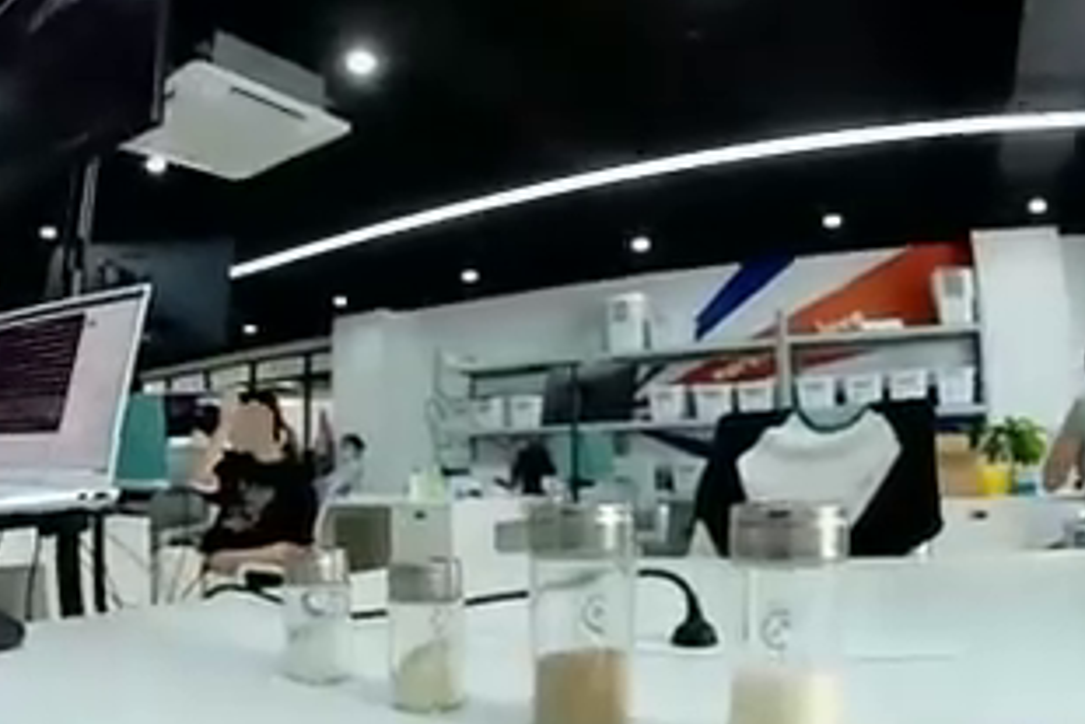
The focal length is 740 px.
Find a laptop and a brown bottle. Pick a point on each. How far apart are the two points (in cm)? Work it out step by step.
Laptop: pixel (54, 386), depth ≈ 77.6 cm
Brown bottle: pixel (582, 634), depth ≈ 34.8 cm
Difference across the image ≈ 60.4 cm
Depth difference = 77.6 − 34.8 = 42.8 cm
Distance = √(difference across the image² + depth difference²) = √(60.4² + 42.8²) = 74.0 cm
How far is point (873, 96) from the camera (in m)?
3.41
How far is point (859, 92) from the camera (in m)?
3.41
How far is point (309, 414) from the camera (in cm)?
574.8
